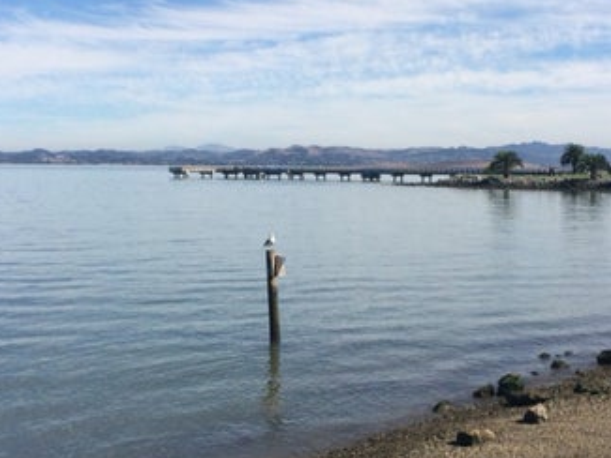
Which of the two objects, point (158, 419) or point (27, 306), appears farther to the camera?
point (27, 306)

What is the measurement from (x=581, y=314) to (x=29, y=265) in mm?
21515

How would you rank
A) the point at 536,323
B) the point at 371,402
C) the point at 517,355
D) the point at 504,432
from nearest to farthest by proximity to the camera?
the point at 504,432 < the point at 371,402 < the point at 517,355 < the point at 536,323

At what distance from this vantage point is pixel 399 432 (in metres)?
14.9

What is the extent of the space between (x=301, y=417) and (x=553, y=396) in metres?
4.21

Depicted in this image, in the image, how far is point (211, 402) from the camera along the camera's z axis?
17111 millimetres

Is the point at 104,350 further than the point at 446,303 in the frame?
No

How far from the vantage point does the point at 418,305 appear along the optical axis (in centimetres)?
2794

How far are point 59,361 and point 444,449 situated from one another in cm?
979

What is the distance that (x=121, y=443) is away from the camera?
14.7 metres

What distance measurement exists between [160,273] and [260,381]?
17.4 meters

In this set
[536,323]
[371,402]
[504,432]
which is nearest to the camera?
[504,432]

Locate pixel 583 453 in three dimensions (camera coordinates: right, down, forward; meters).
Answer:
(3.53, 2.85, 12.43)

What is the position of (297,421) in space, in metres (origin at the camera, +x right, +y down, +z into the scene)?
(-0.12, 3.12, 15.87)

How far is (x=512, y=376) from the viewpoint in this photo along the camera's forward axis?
56.8 ft

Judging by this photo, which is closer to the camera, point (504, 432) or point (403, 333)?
point (504, 432)

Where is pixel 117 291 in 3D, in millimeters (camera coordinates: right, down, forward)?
(-5755, 1929, 30100)

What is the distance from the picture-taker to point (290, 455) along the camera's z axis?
1417 centimetres

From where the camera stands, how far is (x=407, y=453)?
13.3 m

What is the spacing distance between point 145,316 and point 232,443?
11317 mm

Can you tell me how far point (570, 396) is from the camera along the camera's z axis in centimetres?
1616

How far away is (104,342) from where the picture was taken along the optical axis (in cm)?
2209

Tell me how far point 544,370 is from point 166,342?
328 inches
